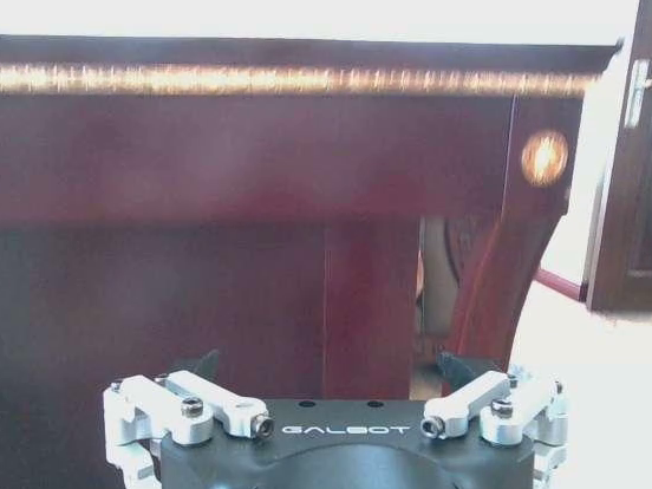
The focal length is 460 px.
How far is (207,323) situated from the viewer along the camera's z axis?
70.8 centimetres

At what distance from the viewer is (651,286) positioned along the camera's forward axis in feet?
6.887

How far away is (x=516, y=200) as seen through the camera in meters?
0.452

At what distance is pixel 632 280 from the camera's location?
2093 millimetres

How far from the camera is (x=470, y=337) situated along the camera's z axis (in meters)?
0.540

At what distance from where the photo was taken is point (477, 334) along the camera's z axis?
53.9 centimetres

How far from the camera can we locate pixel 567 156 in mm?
452
